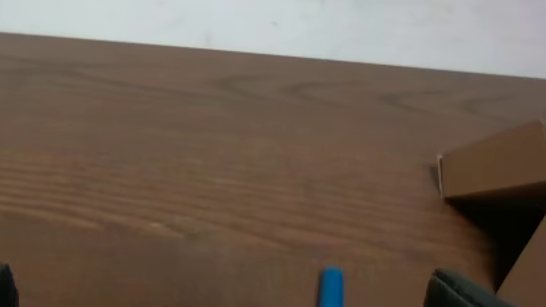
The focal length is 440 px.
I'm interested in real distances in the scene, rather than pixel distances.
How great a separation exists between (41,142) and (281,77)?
29.1cm

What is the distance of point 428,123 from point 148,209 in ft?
1.034

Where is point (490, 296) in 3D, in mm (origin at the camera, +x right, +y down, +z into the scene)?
(39, 26, 86)

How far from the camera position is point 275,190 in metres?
0.372

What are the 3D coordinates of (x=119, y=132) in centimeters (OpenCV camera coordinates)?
(-15.0, -2.0, 41.2)

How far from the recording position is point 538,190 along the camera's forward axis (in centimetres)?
29.9

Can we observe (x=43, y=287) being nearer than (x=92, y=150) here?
Yes

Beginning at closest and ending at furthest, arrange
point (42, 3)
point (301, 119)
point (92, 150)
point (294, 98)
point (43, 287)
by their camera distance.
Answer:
point (43, 287)
point (92, 150)
point (301, 119)
point (294, 98)
point (42, 3)

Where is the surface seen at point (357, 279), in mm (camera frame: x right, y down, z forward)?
(56, 85, 308)

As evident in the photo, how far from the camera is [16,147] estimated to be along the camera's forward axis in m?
0.375

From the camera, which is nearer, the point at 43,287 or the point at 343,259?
the point at 43,287

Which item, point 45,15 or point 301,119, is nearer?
point 301,119

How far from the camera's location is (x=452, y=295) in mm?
90

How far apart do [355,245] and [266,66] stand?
303 millimetres

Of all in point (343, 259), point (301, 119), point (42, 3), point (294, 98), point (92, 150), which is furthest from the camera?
point (42, 3)

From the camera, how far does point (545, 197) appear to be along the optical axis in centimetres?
31.3

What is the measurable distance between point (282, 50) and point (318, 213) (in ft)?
0.983

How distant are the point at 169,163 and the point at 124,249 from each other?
0.338 feet

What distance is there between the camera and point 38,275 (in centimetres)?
27.1

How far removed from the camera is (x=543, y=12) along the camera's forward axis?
0.566m

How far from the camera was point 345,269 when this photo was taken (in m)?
0.313

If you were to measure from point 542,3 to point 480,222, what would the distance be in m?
0.340

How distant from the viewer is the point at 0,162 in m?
0.355
